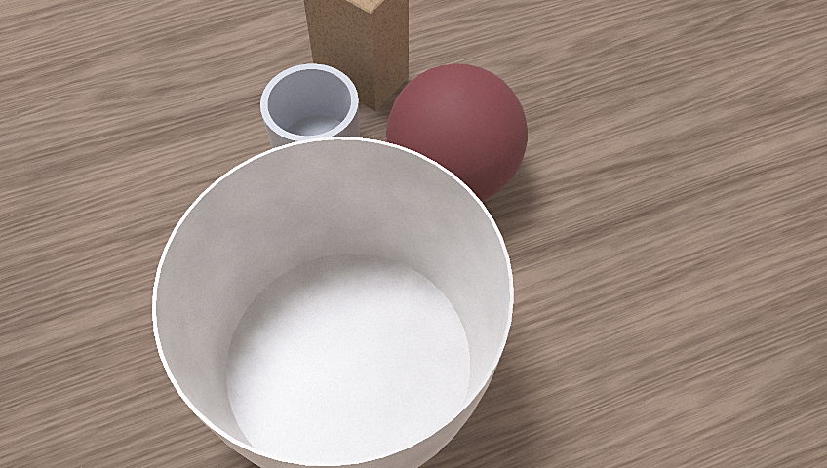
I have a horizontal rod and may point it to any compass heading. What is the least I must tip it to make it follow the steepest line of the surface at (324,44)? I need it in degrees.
90

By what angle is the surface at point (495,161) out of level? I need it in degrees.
63

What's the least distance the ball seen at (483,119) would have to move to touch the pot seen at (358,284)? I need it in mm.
19

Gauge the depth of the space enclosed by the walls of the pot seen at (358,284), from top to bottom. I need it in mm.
82

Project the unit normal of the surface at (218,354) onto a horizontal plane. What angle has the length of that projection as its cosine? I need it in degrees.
10

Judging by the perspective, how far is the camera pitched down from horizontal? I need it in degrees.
61

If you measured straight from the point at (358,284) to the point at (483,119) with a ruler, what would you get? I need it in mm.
96

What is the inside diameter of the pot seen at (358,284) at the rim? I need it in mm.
125

